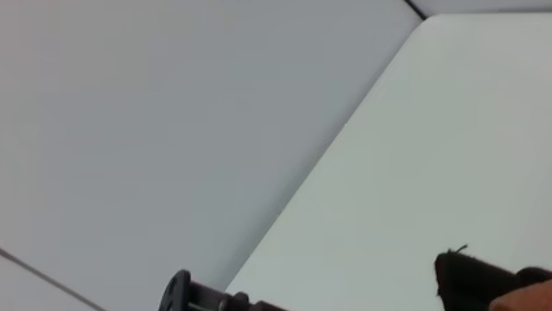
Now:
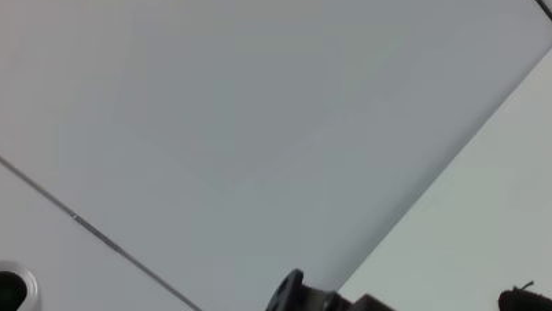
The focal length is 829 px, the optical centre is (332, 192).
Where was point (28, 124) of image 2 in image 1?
out of view
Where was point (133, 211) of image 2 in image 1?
[22, 218]
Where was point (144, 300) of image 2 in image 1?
[42, 305]
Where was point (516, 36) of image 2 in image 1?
[380, 23]
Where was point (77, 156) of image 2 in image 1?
out of view
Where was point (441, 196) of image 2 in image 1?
[322, 178]
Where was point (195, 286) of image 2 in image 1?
[92, 286]
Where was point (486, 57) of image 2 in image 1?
[354, 44]
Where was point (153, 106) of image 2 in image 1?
[31, 115]
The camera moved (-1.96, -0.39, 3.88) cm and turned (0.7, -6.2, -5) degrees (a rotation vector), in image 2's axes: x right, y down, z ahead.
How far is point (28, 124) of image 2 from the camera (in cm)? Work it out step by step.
In image 1: out of view, so can't triangulate
Depth ~ 60.7 cm
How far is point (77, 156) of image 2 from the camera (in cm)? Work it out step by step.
In image 1: out of view, so can't triangulate
Depth ~ 62.5 cm
